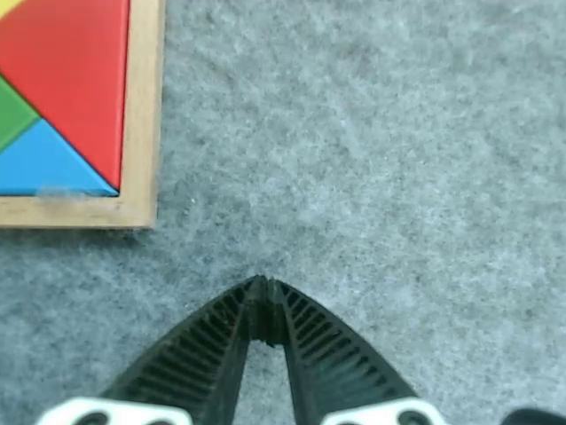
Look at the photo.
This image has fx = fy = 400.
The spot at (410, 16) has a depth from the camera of fifteen centimetres.
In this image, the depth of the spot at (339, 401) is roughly eight centimetres.
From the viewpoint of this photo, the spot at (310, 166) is fourteen centimetres away.
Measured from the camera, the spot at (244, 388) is thirteen centimetres away.
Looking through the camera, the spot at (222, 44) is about fifteen centimetres away.
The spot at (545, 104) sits fifteen centimetres from the camera.
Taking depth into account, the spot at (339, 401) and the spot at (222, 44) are twelve centimetres apart.
